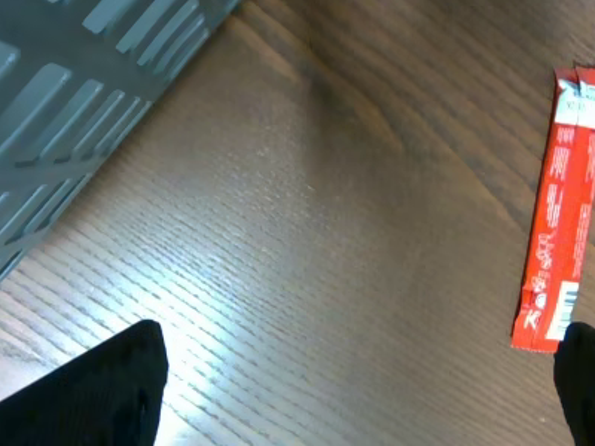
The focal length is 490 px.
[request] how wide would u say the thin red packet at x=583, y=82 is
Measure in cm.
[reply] 2.9 cm.
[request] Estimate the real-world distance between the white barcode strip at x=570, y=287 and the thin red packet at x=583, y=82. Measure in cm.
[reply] 11.2 cm.
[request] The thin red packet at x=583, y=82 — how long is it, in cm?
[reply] 15.8 cm.
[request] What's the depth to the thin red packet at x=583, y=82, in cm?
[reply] 26.3 cm.
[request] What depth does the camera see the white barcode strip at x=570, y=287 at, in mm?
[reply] 259 mm.
